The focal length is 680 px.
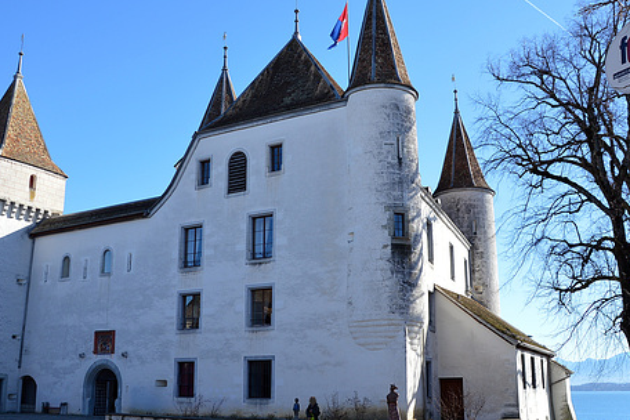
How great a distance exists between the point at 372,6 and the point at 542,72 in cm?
827

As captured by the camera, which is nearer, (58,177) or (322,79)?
(322,79)

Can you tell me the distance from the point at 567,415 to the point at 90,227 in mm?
28077

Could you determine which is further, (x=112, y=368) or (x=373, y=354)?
(x=112, y=368)

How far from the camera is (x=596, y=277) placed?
22.8m

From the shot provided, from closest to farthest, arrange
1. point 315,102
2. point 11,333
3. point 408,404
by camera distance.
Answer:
point 408,404 < point 315,102 < point 11,333

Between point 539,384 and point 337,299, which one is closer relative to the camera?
point 337,299

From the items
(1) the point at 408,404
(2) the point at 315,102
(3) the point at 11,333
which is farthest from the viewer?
(3) the point at 11,333

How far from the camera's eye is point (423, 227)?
2771cm

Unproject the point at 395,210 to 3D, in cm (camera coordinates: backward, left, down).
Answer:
(-2664, -317, 2)

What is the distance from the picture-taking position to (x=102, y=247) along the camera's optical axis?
35.5m

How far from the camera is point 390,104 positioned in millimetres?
27403

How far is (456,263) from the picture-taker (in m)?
36.9

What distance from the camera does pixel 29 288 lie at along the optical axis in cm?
3859

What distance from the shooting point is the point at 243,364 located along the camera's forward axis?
28780 millimetres

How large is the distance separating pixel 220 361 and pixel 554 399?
19.4 meters

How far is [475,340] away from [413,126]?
30.7 ft

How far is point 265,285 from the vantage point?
29.0 metres

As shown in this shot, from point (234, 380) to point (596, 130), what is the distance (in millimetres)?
17413

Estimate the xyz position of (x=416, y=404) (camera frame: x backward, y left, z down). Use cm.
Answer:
(-2600, -387, 740)

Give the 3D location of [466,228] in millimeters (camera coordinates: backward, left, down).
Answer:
(-42338, -9403, 1153)

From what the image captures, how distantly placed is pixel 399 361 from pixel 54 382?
19946 millimetres

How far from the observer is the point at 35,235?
3913 cm
